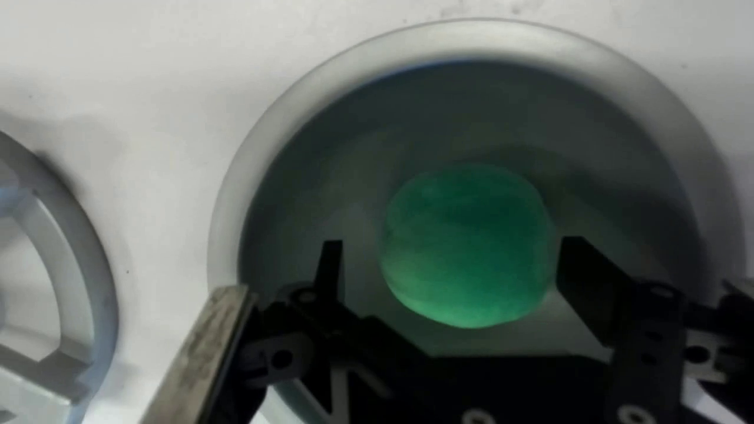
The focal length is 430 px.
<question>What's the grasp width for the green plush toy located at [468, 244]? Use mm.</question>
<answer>57</answer>
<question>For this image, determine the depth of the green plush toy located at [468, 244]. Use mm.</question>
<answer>132</answer>
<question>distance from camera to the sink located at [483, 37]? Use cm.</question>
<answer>12.9</answer>
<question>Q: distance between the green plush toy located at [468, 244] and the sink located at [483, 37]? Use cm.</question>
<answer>6.2</answer>
